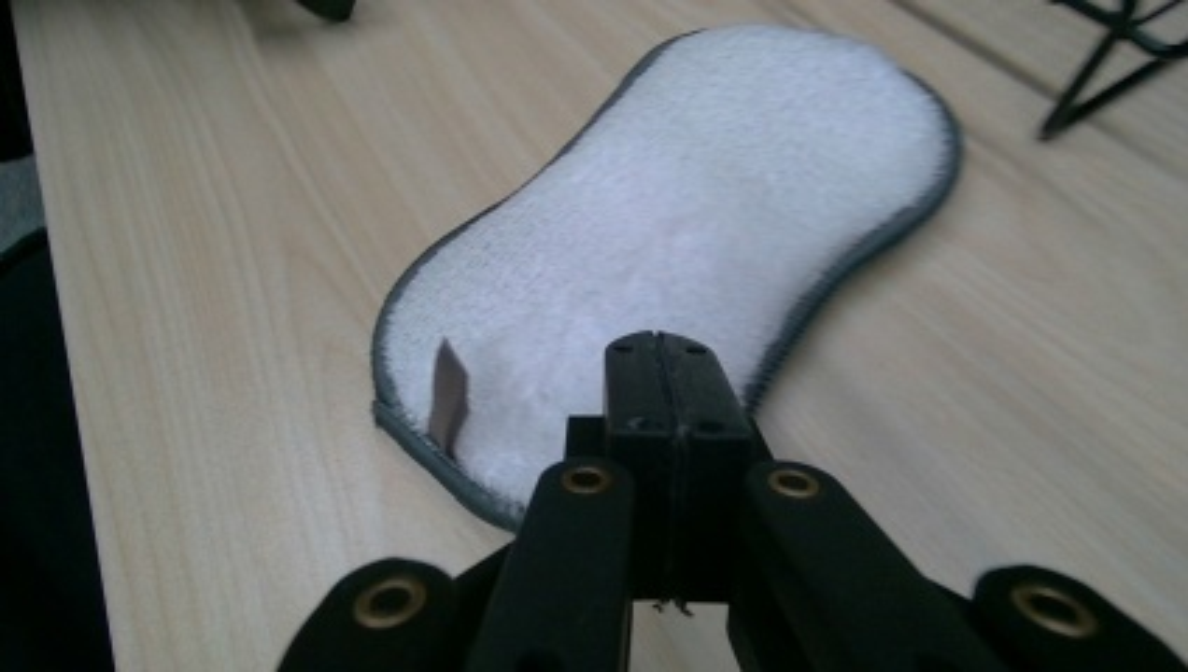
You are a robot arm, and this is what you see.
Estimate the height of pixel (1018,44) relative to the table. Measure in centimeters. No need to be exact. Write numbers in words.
Zero centimetres

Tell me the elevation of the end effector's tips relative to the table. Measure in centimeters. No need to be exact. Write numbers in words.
Four centimetres

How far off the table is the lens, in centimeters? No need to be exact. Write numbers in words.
Fourteen centimetres

